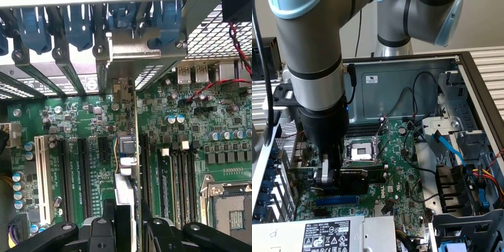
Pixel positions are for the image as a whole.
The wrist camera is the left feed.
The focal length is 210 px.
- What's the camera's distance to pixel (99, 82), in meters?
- Estimated at 0.157 meters.
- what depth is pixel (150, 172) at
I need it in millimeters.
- 217 millimeters.
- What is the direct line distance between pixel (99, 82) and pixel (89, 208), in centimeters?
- I'd say 13.2 centimeters.
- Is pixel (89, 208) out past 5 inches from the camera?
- yes
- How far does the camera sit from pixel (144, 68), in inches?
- It's about 4.9 inches away.
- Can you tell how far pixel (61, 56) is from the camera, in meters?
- The depth is 0.102 meters.
